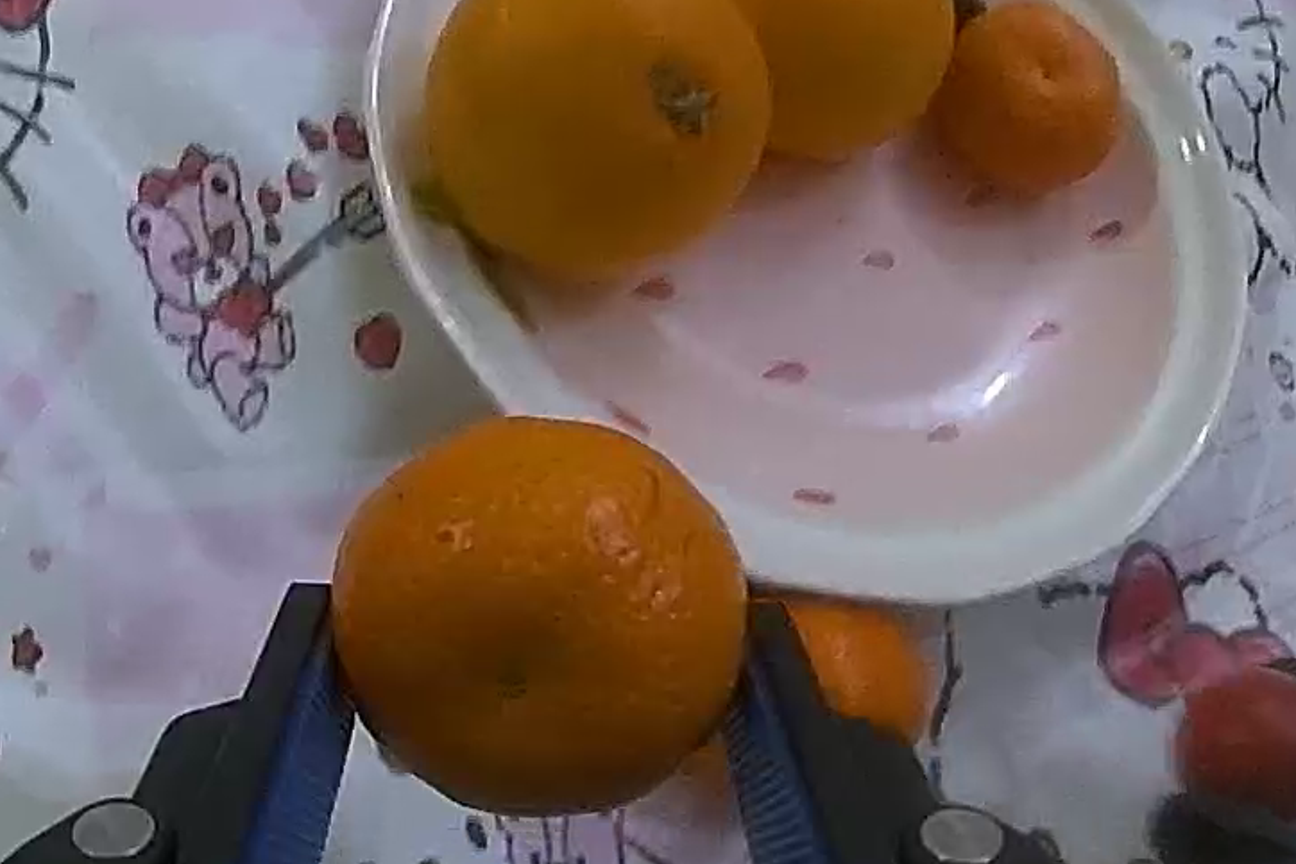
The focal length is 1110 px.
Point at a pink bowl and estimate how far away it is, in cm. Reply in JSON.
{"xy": [929, 389], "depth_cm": 22.3}
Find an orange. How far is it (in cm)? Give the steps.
Pixel: (541, 591)
Edge pixels: (332, 616), (743, 616)
Size in the image = 743 - 332 = 411 px
Physical size ≈ 3.9 cm
Distance = focal length * physical size / size in the image = 1110 * 3.9 / 411 = 10.5 cm
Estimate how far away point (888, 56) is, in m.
0.208
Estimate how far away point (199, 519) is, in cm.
18.6
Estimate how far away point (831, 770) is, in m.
0.084
